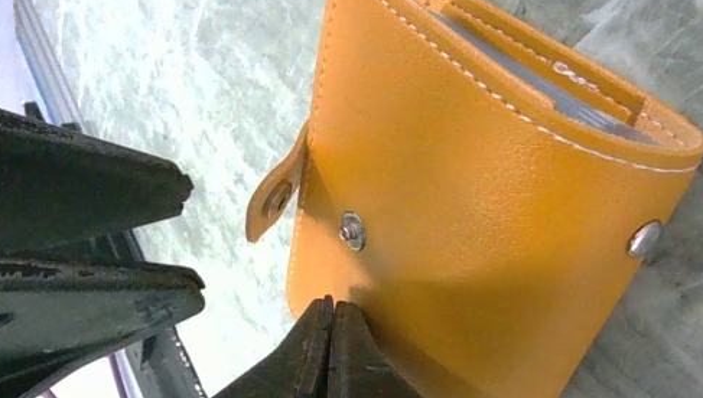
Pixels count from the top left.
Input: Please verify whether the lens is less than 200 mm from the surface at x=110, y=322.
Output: yes
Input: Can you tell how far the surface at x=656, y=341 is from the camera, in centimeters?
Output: 11.0 cm
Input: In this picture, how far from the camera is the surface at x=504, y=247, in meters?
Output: 0.102 m
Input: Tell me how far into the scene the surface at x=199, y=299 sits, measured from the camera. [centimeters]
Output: 12.8 cm
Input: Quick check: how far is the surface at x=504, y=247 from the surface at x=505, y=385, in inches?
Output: 1.2 in
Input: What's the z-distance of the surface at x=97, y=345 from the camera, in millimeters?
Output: 128 mm
